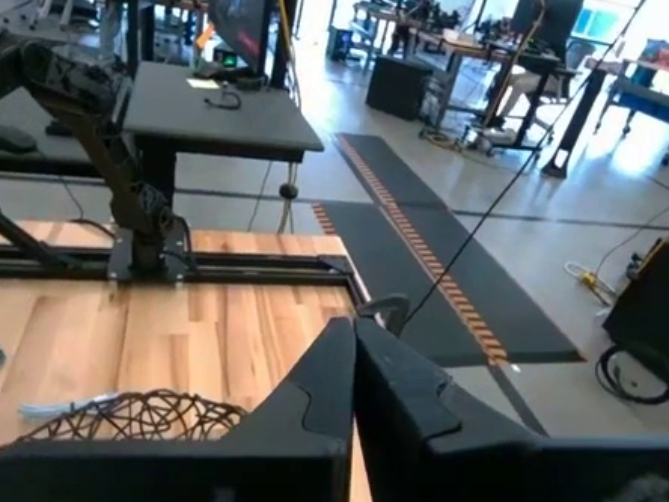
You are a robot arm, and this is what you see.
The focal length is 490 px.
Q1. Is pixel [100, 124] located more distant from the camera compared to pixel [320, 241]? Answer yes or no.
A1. no

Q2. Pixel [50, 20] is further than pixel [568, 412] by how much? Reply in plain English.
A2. It's 2.67 m deeper.

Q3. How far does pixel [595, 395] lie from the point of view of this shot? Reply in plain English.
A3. Estimated at 2.20 m.

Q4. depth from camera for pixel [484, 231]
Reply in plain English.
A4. Maybe 3.47 m.

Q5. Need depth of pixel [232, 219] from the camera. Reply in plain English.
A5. The depth is 2.79 m.

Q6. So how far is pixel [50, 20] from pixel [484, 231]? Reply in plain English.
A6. That's roughly 4.65 m.

